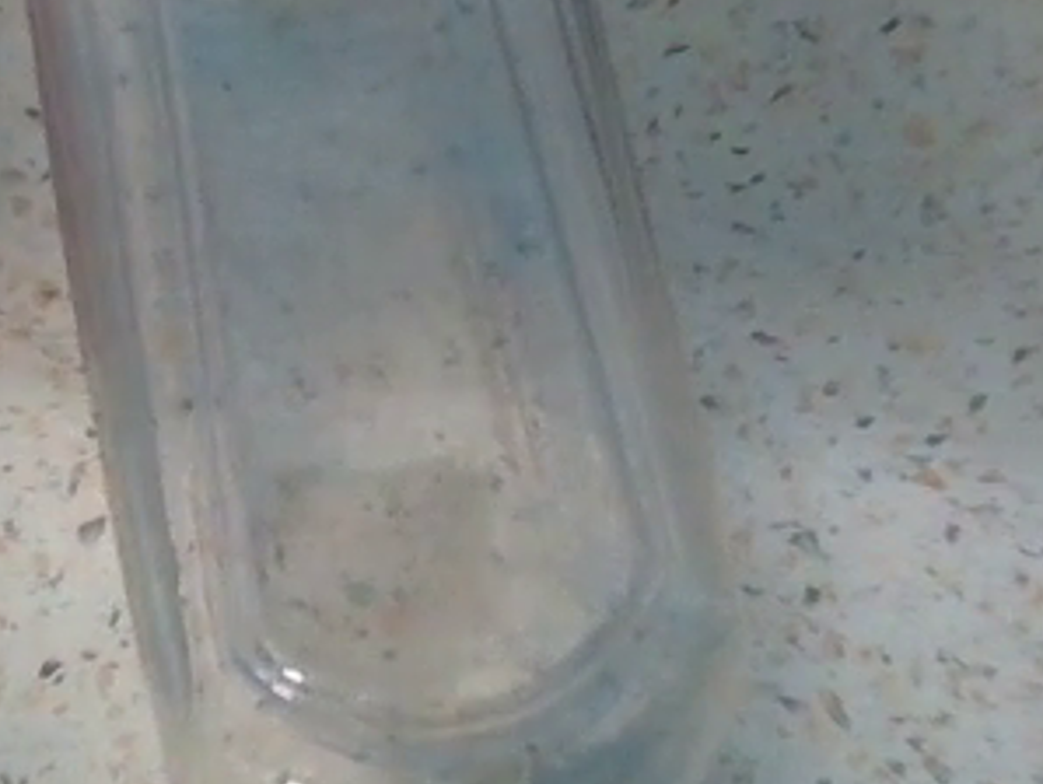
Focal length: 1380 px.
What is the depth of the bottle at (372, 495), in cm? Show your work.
Physical size ≈ 7.7 cm
Edges: (119, 543), (696, 434)
Apparent size = √((696 - 119)² + (543 - 434)²) = 587 px
Depth = focal length · physical size / apparent size = 1380 · 7.7 / 587 = 18.1 cm
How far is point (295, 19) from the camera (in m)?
0.192
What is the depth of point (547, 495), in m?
0.181
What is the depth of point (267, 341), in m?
0.182
